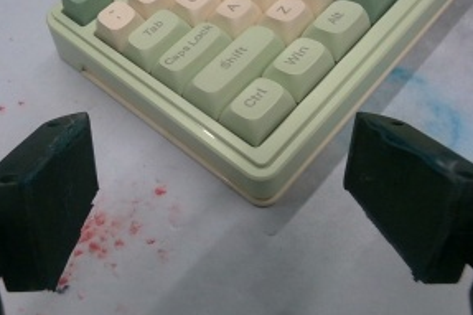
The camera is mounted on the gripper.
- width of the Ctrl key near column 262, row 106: 2.2 centimetres
